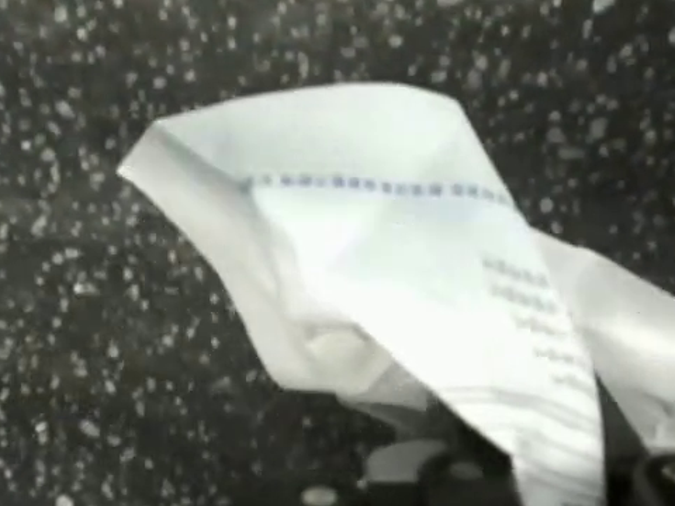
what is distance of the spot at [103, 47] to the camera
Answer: About 6.6 inches
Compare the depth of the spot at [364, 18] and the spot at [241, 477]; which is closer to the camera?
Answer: The spot at [364, 18]
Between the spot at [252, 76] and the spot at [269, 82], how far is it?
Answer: About 0.1 inches
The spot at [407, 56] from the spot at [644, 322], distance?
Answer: About 2.2 inches
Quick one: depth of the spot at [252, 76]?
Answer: About 6.5 inches
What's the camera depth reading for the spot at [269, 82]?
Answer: About 6.5 inches
